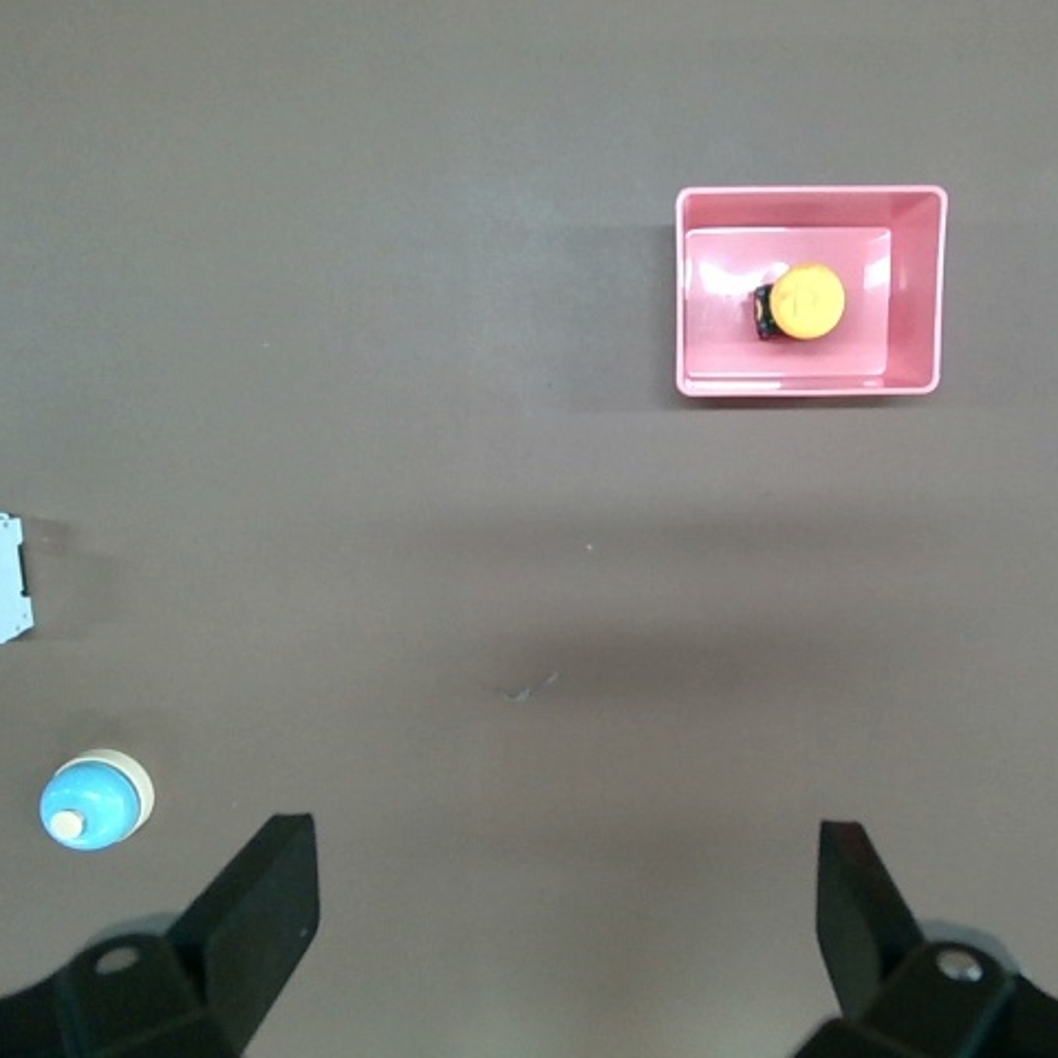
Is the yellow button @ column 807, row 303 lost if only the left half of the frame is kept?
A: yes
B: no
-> A: yes
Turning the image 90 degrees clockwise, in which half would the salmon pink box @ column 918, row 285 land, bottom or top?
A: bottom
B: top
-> A: bottom
